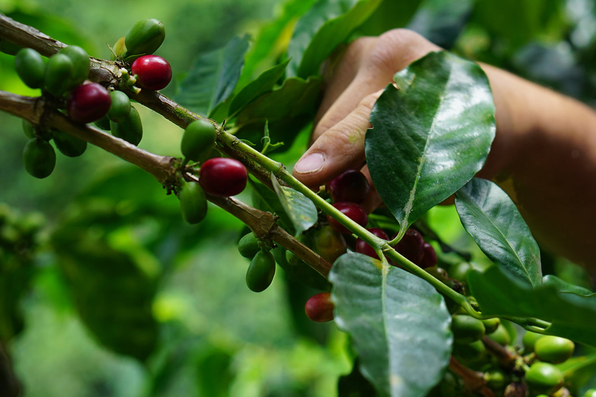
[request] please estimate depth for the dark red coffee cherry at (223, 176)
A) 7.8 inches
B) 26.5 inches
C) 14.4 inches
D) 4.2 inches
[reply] A) 7.8 inches
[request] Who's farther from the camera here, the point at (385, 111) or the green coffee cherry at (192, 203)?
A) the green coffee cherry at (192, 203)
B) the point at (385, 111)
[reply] B) the point at (385, 111)
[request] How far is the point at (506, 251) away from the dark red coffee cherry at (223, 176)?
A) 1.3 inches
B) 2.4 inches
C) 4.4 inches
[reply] C) 4.4 inches
